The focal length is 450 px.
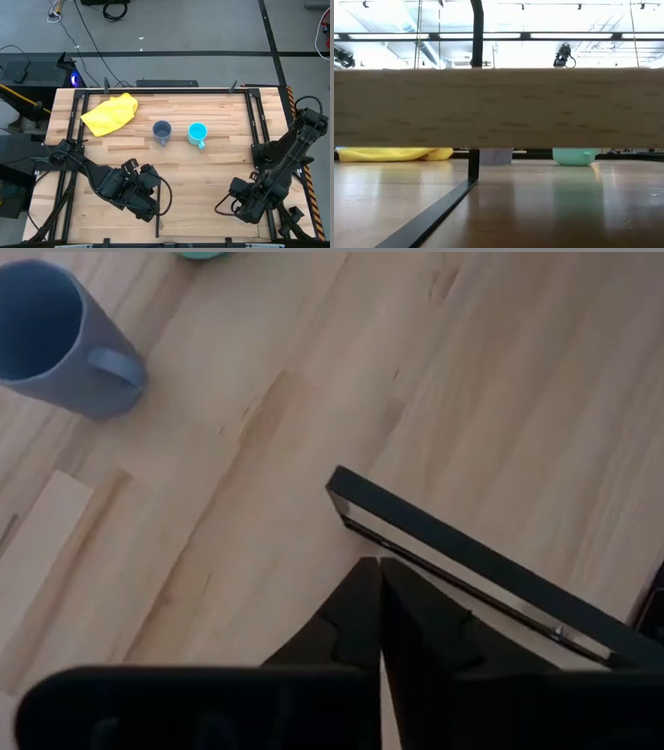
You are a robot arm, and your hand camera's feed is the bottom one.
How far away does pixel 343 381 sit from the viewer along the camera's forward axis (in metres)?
0.38

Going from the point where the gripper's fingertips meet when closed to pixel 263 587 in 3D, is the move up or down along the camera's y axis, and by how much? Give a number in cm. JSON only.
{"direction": "down", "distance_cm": 5.0}

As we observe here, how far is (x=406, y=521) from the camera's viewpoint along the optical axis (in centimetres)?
17.2

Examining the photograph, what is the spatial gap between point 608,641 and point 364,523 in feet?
0.59

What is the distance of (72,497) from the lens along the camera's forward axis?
0.38 m

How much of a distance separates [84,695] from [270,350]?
0.38 meters

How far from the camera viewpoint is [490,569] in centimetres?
16.9

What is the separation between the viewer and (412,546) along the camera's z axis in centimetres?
31.5

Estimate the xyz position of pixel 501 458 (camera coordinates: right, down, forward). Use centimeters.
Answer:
(12.2, -3.0, 32.2)

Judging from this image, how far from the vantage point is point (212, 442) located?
37.8 cm

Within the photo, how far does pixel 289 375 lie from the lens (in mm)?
381

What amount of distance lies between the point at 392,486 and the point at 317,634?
0.854ft

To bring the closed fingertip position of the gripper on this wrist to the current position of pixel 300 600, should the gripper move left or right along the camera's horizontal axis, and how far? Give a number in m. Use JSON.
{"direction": "left", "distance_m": 0.036}

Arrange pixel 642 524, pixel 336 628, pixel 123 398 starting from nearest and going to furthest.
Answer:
pixel 336 628, pixel 642 524, pixel 123 398

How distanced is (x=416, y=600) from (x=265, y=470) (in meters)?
0.30

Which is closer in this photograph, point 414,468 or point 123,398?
point 414,468

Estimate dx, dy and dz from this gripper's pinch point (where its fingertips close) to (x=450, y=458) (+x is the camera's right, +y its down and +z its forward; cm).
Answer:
(7.4, -5.0, 21.3)

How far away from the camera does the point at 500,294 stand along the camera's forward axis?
1.105ft

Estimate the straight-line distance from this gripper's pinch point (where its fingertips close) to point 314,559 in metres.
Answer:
0.25

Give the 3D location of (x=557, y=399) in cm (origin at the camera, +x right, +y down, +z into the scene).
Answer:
(16.7, -7.5, 32.7)

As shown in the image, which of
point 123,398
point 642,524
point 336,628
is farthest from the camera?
point 123,398

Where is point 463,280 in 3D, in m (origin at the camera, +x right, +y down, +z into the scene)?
(0.114, -0.189, 0.383)

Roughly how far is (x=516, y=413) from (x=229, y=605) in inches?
10.47

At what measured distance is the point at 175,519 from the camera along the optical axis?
37.1cm

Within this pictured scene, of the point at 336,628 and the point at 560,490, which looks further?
the point at 560,490

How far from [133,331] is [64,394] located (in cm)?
11.1

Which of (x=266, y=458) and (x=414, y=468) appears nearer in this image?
(x=414, y=468)
